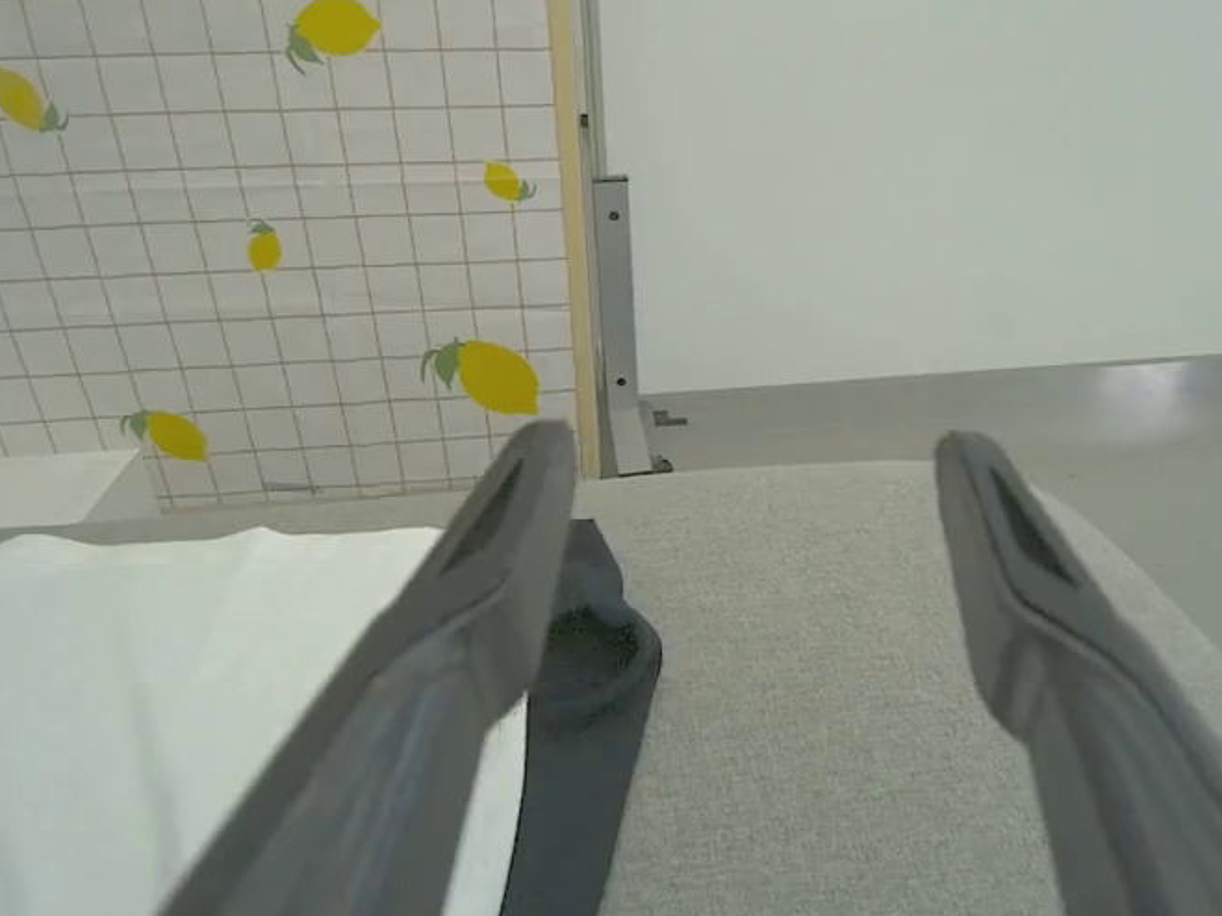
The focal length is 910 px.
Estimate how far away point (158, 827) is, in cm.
29.3
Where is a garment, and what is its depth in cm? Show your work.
Location: (594, 688)
Edge pixels: (525, 777), (626, 802)
Size in the image = √((626 - 525)² + (802 - 777)²) = 104 px
True size ≈ 3.4 cm
Distance = focal length · true size / size in the image = 910 · 3.4 / 104 = 29.8 cm
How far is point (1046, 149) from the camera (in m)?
1.129
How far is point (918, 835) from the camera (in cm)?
30.1
